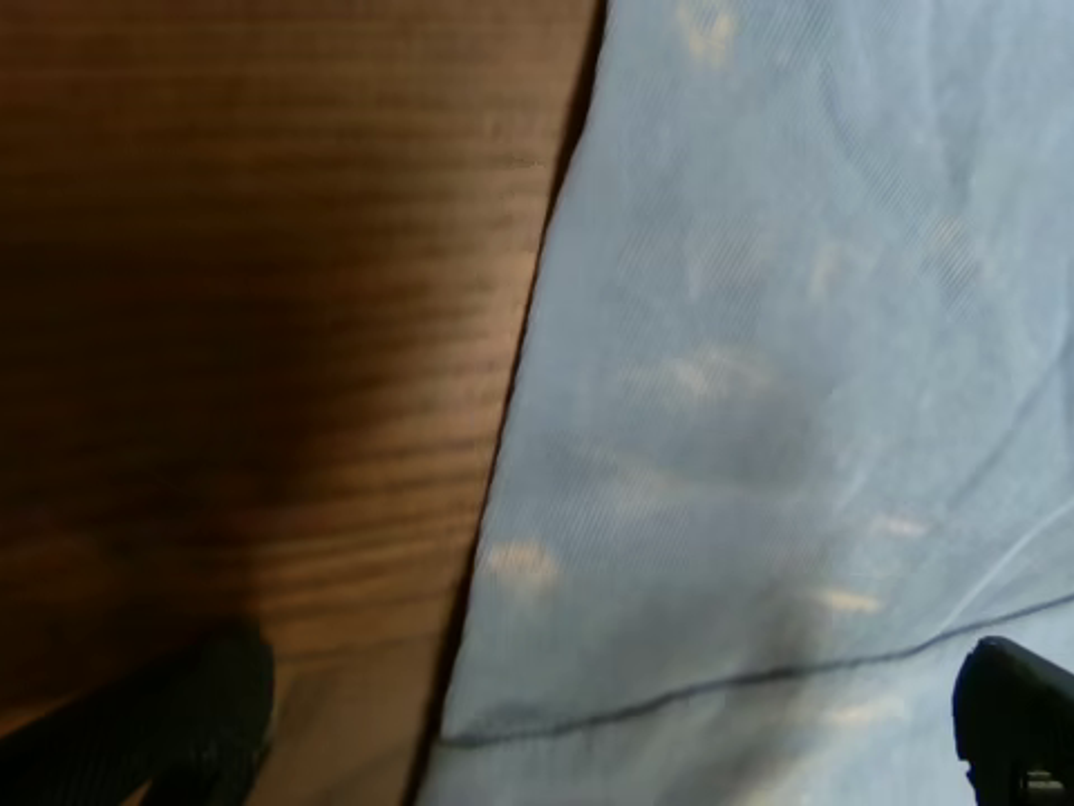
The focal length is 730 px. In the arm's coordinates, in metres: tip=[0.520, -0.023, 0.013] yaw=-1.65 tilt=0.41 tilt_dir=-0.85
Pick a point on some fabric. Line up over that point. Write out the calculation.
Fabric: at (918, 415)
Where the gripper would land: (575, 595)
Gap right in the image: about 0.062 m
Gap up in the image: about 0.026 m
Image right, in the arm's axes = (cos(yaw), sin(yaw)) = (cos(-1.65), sin(-1.65)) = (-0.079, -0.997)
Image up, in the arm's axes = (-sin(yaw), cos(yaw)) = (0.997, -0.079)
Move = gap right * image right + gap up * image up = 0.062 * (-0.079, -0.997) + 0.026 * (0.997, -0.079) = (0.021, -0.064) m
Target = tip + move = (0.520, -0.023) + (0.021, -0.064) = (0.541, -0.087) m
Distance to move = sqrt(0.021^2 + (-0.064)^2) = 0.067 m
Already lined up (within 0.02 m)? 0.067 >= 0.02, so no
